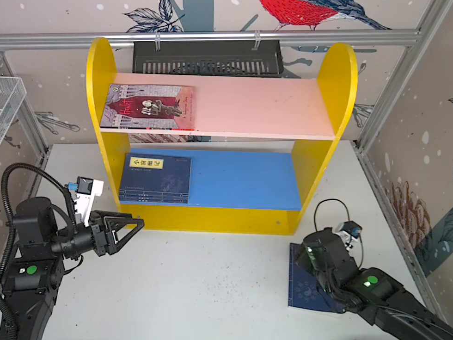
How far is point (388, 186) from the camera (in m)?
1.11
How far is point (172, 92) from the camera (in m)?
0.75
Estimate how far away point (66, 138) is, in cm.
124.2
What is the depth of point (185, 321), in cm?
85.1
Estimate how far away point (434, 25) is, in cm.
89.7
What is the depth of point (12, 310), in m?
0.49
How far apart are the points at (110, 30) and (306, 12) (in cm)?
54.2
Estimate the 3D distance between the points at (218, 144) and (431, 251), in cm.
71.9
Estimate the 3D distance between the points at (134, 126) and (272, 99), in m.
0.32
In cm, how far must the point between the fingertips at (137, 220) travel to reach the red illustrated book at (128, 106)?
24.8
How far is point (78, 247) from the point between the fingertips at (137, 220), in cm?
12.9
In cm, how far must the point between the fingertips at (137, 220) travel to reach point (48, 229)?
17.8
